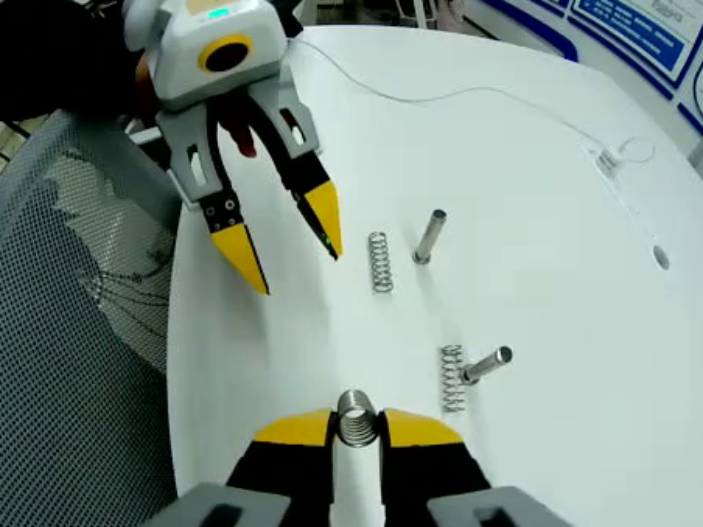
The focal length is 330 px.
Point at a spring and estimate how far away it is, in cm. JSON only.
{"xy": [381, 280], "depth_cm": 26.5}
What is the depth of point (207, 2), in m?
0.11
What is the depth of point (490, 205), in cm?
33.1
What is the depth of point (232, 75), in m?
0.16
